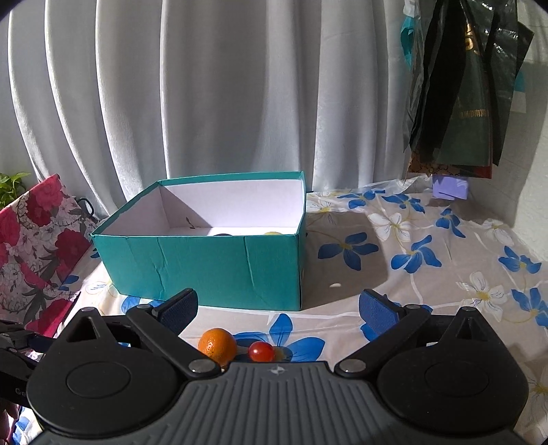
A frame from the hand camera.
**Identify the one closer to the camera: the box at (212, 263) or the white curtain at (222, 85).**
The box.

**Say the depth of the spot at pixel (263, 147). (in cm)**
~56.0 centimetres.

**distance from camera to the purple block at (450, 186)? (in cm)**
~39.2 centimetres.

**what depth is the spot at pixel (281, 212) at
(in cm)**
~46.1 centimetres.

